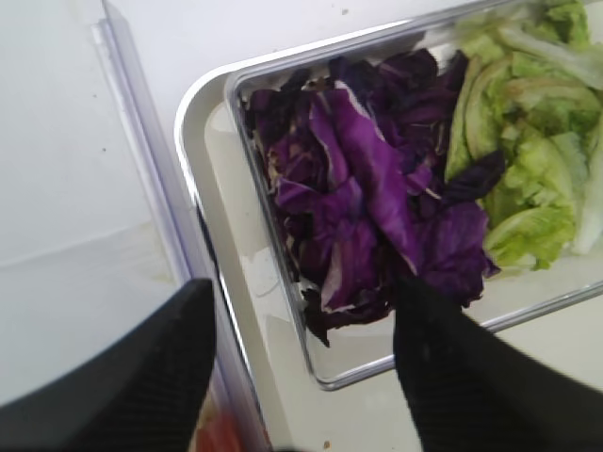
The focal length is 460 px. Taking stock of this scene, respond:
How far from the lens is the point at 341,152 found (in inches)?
7.93

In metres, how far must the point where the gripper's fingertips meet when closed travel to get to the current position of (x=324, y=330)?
0.10

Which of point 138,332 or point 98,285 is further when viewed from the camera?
point 98,285

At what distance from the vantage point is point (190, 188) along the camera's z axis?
20.0 cm

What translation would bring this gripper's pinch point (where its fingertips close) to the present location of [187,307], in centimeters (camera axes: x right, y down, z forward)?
(-2.6, -0.6, -2.3)

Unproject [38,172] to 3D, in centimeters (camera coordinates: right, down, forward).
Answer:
(-12.0, -1.4, 21.2)

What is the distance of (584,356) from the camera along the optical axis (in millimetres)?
265

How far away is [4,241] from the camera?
0.698 ft

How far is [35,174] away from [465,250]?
0.656 feet

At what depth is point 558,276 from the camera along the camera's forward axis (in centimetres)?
25.5

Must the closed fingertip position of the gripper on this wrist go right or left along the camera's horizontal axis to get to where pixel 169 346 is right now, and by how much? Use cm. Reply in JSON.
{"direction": "left", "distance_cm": 2.5}

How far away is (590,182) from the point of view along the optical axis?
225mm

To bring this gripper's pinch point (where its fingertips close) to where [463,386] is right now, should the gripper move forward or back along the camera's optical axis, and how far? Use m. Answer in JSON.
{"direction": "back", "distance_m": 0.045}

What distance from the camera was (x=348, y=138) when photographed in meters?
0.20

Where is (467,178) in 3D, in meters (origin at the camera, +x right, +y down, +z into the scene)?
(0.077, -0.012, 0.217)

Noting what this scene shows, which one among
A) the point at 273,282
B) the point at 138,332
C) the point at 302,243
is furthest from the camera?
the point at 273,282

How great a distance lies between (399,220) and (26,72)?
17.7cm

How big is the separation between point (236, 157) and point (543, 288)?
0.592 feet

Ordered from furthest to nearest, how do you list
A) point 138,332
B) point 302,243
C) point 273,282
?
point 273,282, point 302,243, point 138,332

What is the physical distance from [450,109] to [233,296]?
0.459 feet

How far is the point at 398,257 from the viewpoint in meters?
0.20

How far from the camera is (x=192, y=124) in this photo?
206 mm

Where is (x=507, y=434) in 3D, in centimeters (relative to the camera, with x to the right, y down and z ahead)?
(2.7, 3.0, 6.0)

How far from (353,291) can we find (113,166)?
12.5 centimetres

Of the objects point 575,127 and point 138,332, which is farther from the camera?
point 575,127

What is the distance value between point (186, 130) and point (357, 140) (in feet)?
0.24
